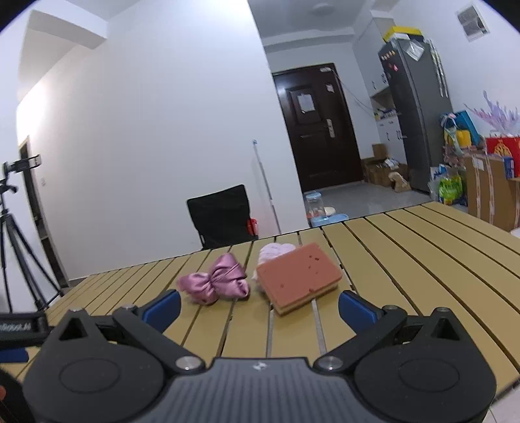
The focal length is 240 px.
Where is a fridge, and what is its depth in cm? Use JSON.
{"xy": [419, 107], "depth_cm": 184.4}
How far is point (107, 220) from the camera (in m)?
1.972
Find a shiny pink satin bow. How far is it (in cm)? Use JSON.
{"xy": [216, 282], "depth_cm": 36.2}
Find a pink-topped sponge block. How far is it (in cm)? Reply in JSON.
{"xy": [301, 276], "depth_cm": 31.2}
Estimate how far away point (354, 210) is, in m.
2.503
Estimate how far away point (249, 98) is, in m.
1.581
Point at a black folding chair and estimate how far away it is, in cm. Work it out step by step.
Position in the image: (224, 216)
Opposite edges: (194, 227), (249, 211)
Span in pixels = sqrt((249 - 194)**2 + (227 - 211)**2) = 57 px
Actual span ~ 34.2 cm
Distance = focal length * actual span / span in pixels = 240 * 34.2 / 57 = 144.0 cm
